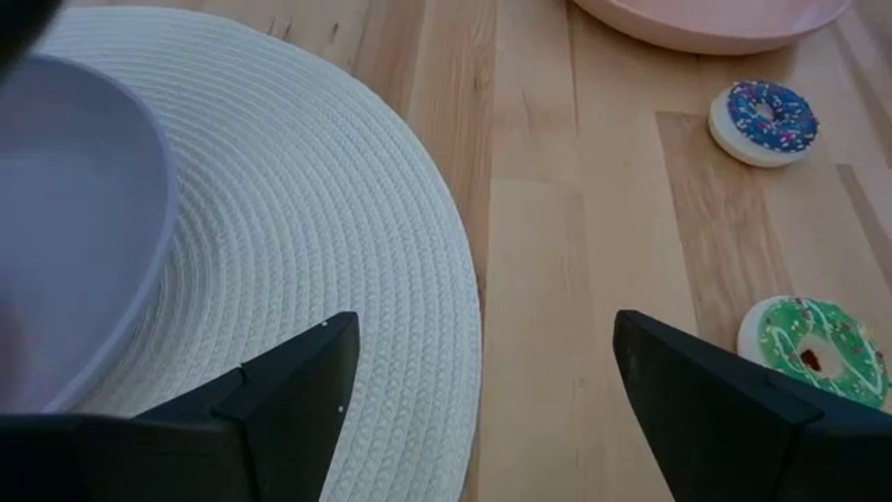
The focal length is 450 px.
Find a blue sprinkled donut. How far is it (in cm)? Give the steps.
Pixel: (785, 133)
Edges: (728, 101), (817, 131)
Span in the image = √((817 − 728)² + (131 − 101)²) = 94 px
True span ≈ 4.2 cm
Distance from the camera = focal length × true span ÷ span in the image = 450 × 4.2 ÷ 94 = 20.1 cm
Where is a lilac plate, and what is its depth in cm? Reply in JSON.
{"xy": [88, 172], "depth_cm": 19.1}
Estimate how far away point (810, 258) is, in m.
0.198
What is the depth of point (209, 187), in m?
0.195
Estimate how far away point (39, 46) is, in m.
0.231
